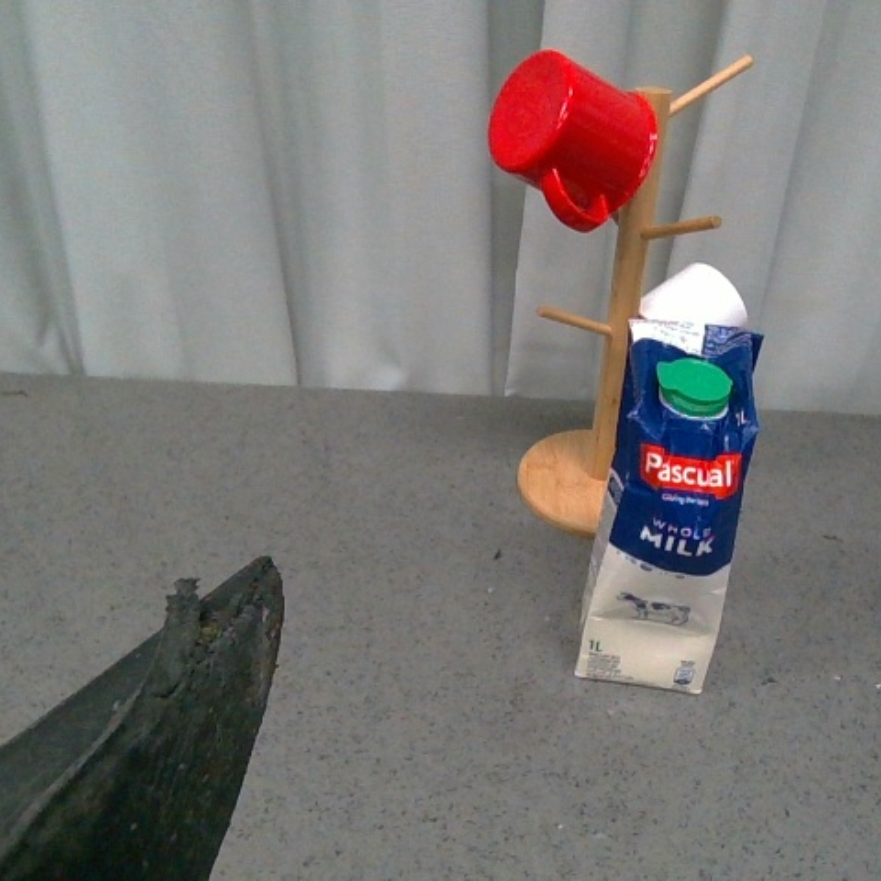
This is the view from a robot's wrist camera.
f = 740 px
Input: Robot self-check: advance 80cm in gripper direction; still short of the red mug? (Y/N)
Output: N
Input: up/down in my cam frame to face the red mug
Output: up
